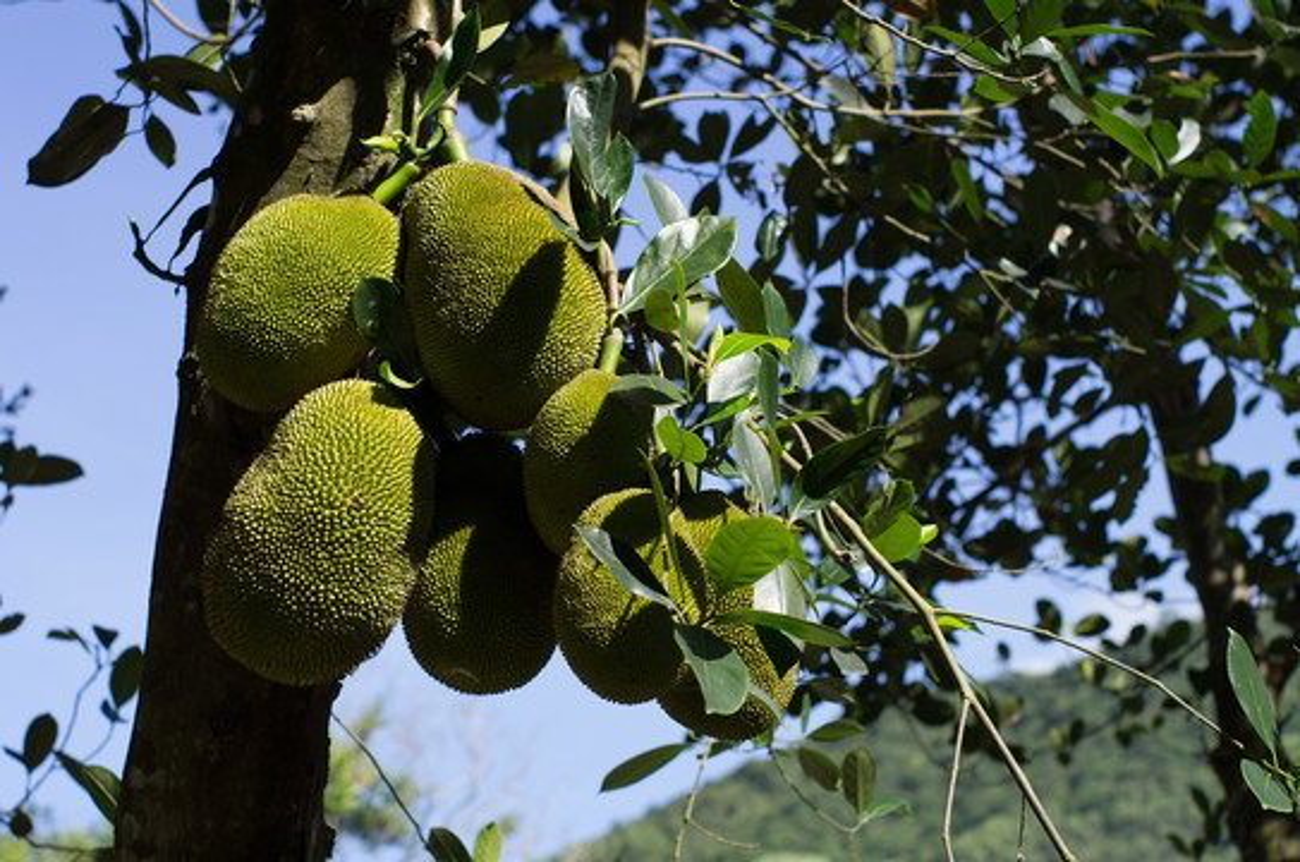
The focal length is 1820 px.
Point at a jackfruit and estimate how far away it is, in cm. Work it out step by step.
Position in the image: (322, 537)
Endpoints: (264, 676), (381, 389)
Apparent size = √((381 - 264)² + (676 - 389)²) = 310 px
Physical size ≈ 33.6 cm
Depth = focal length · physical size / apparent size = 1820 · 33.6 / 310 = 197.3 cm
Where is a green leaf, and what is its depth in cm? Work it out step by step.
Position in the image: (791, 626)
Endpoints: (724, 614), (853, 640)
Apparent size = √((853 - 724)² + (640 - 614)²) = 132 px
Physical size ≈ 12.9 cm
Depth = focal length · physical size / apparent size = 1820 · 12.9 / 132 = 177.9 cm
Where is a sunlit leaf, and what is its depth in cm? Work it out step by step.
Position in the image: (1250, 690)
Endpoints: (1229, 630), (1274, 750)
Apparent size = √((1274 - 1229)² + (750 - 630)²) = 128 px
Physical size ≈ 14.6 cm
Depth = focal length · physical size / apparent size = 1820 · 14.6 / 128 = 207.6 cm
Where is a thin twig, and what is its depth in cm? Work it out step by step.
Position in the image: (1107, 662)
Endpoints: (937, 609), (1243, 745)
Apparent size = √((1243 - 937)² + (745 - 609)²) = 335 px
Physical size ≈ 36.6 cm
Depth = focal length · physical size / apparent size = 1820 · 36.6 / 335 = 198.8 cm
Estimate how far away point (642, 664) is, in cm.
187.9
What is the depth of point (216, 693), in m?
2.078
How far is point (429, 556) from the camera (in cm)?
206.9
